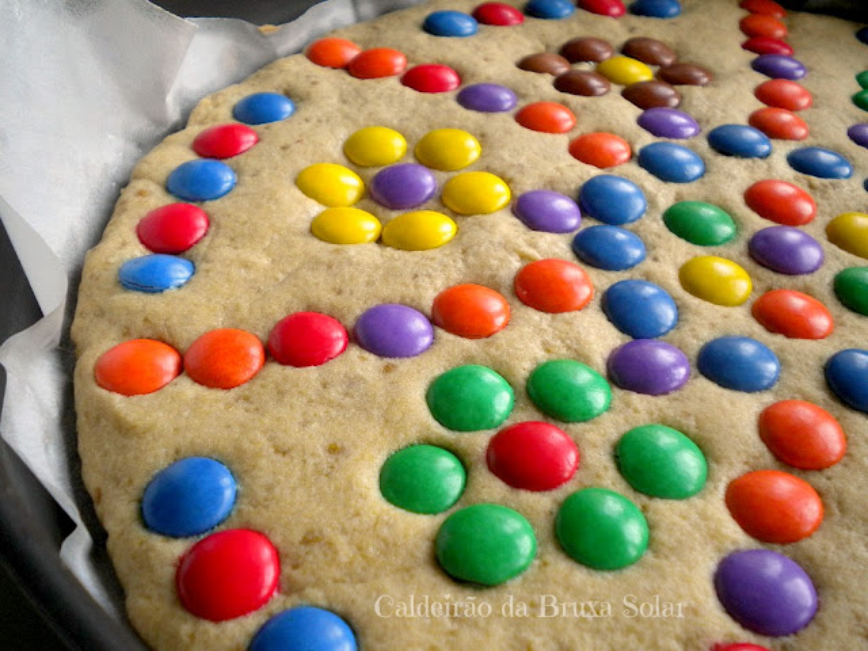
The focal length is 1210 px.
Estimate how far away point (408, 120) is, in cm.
24.5
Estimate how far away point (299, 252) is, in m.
0.212
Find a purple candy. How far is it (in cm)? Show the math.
Location: (765, 592)
Opposite edges: (718, 567), (813, 616)
Span in the image = √((813 − 718)² + (616 − 567)²) = 107 px
Physical span ≈ 1.4 cm
Depth = focal length × physical span / span in the image = 1210 × 1.4 / 107 = 15.8 cm
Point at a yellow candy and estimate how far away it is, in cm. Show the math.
Location: (419, 231)
Opposite edges: (383, 235), (457, 227)
Span in the image = √((457 − 383)² + (235 − 227)²) = 74 px
Physical span ≈ 1.3 cm
Depth = focal length × physical span / span in the image = 1210 × 1.3 / 74 = 21.3 cm
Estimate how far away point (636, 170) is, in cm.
23.3
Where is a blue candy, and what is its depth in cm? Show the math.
Location: (189, 497)
Opposite edges: (143, 517), (233, 478)
Span in the image = √((233 − 143)² + (517 − 478)²) = 98 px
Physical span ≈ 1.4 cm
Depth = focal length × physical span / span in the image = 1210 × 1.4 / 98 = 17.3 cm
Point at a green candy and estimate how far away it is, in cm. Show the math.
Location: (568, 391)
Opposite edges: (528, 380), (610, 402)
Span in the image = √((610 − 528)² + (402 − 380)²) = 85 px
Physical span ≈ 1.3 cm
Depth = focal length × physical span / span in the image = 1210 × 1.3 / 85 = 18.5 cm
